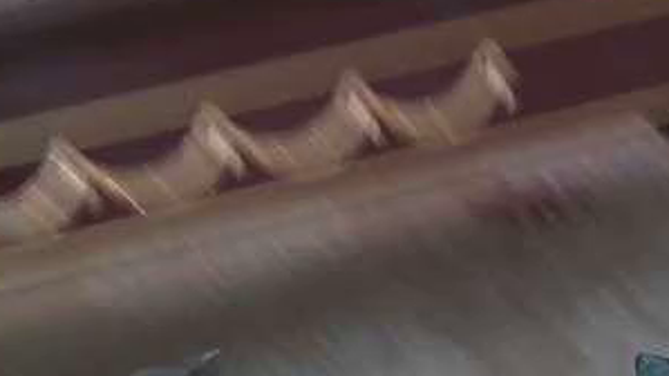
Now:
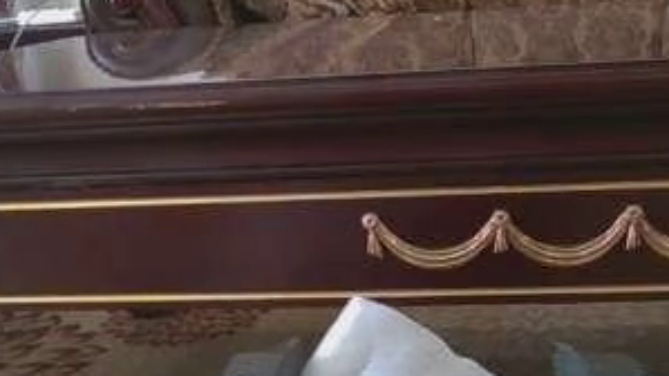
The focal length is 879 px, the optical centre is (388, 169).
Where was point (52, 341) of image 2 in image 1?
out of view
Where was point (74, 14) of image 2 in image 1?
out of view
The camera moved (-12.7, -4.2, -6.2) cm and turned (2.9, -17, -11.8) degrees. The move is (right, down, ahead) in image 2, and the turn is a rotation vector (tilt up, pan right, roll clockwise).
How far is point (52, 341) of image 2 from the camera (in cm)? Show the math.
Match in image 1: out of view, so can't triangulate
Estimated depth ~ 150.3 cm
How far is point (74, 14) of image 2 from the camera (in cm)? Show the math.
Match in image 1: out of view, so can't triangulate
Estimated depth ~ 212.3 cm
